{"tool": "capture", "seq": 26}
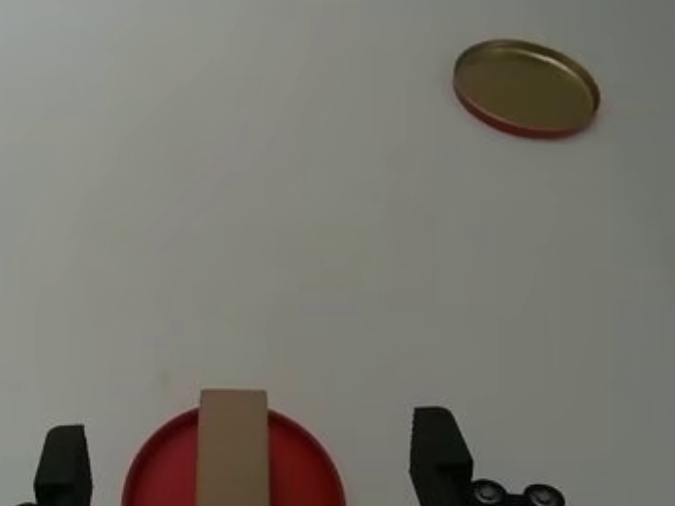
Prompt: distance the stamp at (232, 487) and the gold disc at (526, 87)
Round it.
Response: about 10 inches

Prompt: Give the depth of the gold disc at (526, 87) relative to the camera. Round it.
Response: about 15 inches

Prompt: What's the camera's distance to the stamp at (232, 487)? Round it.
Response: about 8 inches

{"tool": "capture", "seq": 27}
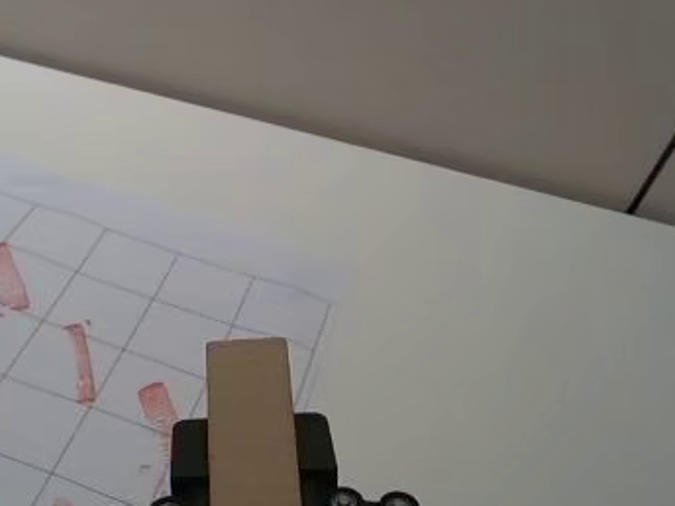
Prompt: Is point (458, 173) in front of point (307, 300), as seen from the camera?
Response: nope

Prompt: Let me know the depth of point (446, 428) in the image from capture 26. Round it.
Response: about 7 inches

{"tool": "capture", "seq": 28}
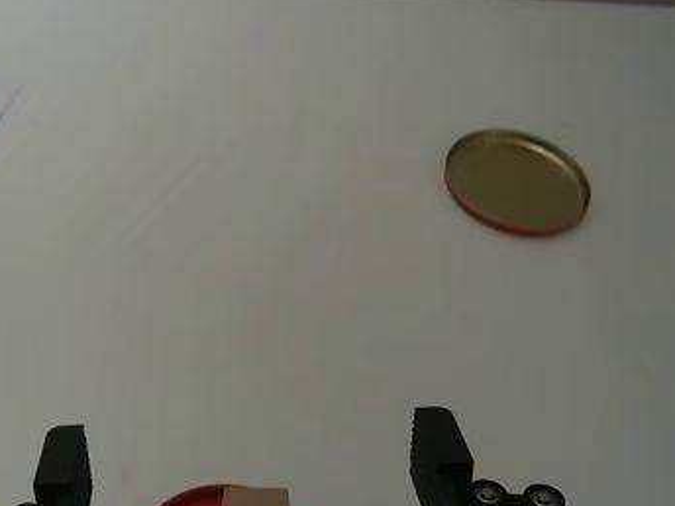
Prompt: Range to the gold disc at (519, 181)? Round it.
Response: about 15 inches

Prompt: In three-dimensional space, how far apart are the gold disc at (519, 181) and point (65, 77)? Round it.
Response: about 9 inches

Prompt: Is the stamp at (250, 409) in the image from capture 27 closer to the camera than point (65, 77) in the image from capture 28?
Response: yep

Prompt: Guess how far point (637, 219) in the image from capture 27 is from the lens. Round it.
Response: about 19 inches

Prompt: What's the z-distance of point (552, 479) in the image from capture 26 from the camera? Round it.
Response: about 10 inches

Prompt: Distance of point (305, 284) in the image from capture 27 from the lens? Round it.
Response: about 15 inches

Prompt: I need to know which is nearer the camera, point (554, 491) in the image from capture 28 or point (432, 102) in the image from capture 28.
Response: point (554, 491) in the image from capture 28

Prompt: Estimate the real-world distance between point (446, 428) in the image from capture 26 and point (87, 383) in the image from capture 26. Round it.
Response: about 5 inches

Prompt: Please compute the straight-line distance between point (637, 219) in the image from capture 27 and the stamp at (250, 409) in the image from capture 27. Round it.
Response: about 14 inches

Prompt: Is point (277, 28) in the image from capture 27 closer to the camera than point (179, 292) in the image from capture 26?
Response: nope

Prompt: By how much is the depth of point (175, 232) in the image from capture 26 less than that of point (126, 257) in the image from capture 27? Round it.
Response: 3 inches

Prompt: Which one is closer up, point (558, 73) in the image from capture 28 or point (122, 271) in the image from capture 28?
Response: point (122, 271) in the image from capture 28

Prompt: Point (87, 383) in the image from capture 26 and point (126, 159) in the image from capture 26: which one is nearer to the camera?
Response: point (87, 383) in the image from capture 26

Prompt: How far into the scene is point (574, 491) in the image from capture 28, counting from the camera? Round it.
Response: about 11 inches

